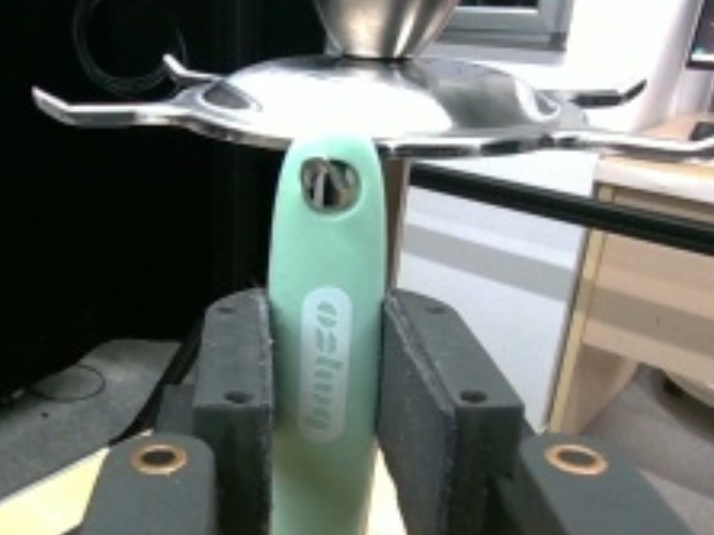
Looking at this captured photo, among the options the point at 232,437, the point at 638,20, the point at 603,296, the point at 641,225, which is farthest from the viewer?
the point at 603,296

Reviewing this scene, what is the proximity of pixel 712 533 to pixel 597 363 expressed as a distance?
0.424 meters

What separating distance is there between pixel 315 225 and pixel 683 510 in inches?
67.63

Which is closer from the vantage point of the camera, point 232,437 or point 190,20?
point 232,437

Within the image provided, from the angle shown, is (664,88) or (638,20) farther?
(664,88)

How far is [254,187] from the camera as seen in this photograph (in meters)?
1.639

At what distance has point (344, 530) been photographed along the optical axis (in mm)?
117

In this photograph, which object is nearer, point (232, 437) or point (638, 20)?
point (232, 437)

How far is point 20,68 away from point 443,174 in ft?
3.055

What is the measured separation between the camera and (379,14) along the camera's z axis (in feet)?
0.454

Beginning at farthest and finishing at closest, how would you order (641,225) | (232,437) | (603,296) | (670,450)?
(670,450) > (603,296) > (641,225) > (232,437)

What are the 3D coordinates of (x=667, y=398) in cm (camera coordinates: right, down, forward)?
(83.4, 36.1, 199.8)

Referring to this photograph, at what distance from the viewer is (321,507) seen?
114 mm

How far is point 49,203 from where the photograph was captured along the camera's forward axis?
159.3 cm

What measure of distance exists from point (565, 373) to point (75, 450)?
3.762 ft

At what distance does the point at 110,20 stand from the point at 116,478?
1694mm

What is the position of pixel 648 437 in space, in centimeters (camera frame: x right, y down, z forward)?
(71.6, 42.6, 181.8)

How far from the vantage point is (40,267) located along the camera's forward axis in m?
1.621

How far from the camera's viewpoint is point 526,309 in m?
1.608

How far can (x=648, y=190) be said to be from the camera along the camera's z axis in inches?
54.02

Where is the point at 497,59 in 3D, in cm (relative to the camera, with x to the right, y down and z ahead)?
(27.9, -42.2, 149.0)

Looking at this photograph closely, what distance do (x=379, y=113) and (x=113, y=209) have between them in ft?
5.821

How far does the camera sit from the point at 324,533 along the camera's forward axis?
0.116m
